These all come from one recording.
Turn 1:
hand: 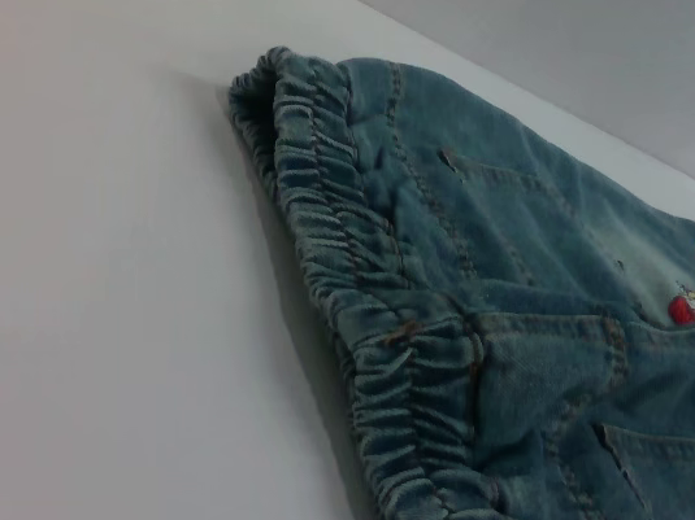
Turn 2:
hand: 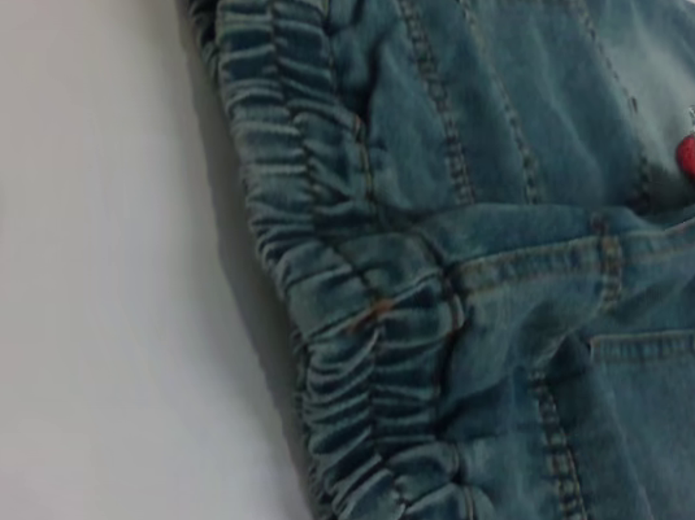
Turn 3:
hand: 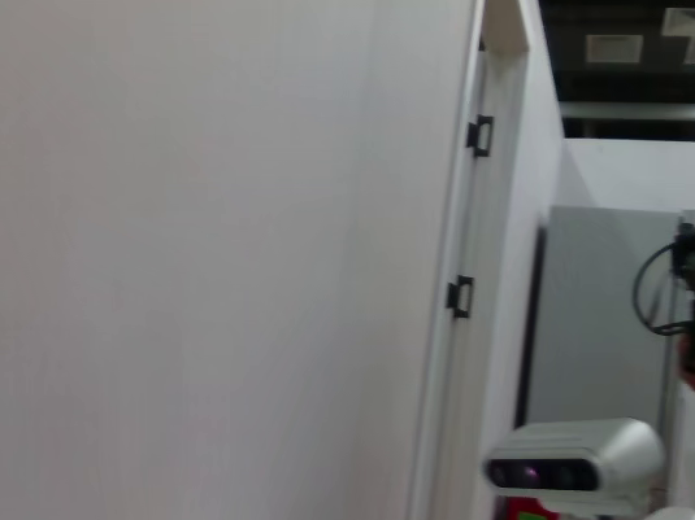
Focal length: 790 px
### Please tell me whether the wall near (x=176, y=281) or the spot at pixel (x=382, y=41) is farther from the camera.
The spot at pixel (x=382, y=41)

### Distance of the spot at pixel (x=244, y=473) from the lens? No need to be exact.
Around 715 millimetres

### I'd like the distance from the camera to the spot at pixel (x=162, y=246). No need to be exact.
Around 556 millimetres

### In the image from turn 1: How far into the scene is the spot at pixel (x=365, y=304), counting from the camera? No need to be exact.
Around 271 millimetres

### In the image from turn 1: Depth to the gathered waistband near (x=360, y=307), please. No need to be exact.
Around 268 millimetres

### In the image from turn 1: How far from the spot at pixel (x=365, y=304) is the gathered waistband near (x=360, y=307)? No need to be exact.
Around 4 millimetres

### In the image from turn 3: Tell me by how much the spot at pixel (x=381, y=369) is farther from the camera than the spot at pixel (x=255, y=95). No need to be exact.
Around 424 millimetres

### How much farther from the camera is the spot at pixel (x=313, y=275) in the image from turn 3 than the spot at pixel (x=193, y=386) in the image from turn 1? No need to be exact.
606 millimetres

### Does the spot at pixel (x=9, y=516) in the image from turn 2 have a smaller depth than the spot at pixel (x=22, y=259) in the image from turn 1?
Yep

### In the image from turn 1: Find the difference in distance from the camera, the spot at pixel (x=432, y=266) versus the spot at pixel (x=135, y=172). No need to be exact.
Around 59 millimetres

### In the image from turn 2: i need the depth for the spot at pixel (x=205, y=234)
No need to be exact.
Around 217 millimetres

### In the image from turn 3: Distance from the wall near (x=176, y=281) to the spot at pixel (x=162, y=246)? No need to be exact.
Around 35 millimetres

